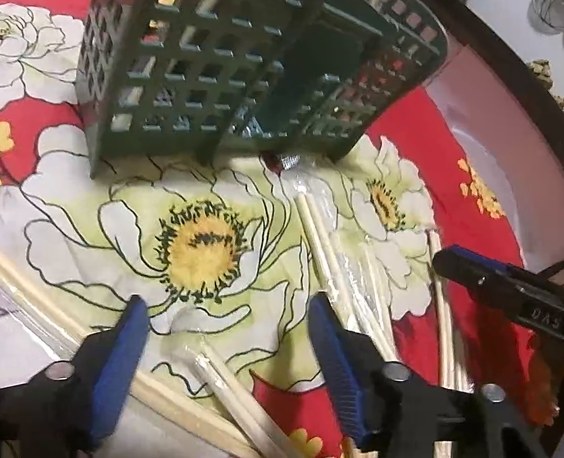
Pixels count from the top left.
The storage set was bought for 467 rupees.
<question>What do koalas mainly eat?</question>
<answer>Koalas mainly eat eucalyptus leaves.</answer>
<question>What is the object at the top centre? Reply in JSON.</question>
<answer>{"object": "dark green plastic basket"}</answer>
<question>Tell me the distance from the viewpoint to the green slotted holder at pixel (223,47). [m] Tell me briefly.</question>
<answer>Maybe 0.11 m.</answer>
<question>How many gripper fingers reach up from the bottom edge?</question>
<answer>Two gripper fingers reach up from the bottom edge.</answer>
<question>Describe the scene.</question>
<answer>A dark green plastic basket with a lattice of holes stands on a red cloth printed with large pale flowers. Pale wooden sticks, some in clear plastic wrappers, lie on the cloth in front of it. Dark gripper fingers reach in from the bottom, and another black device is at the right edge.</answer>
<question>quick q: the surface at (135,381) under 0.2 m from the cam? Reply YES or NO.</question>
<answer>YES.</answer>
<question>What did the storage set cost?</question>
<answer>467 rupees</answer>
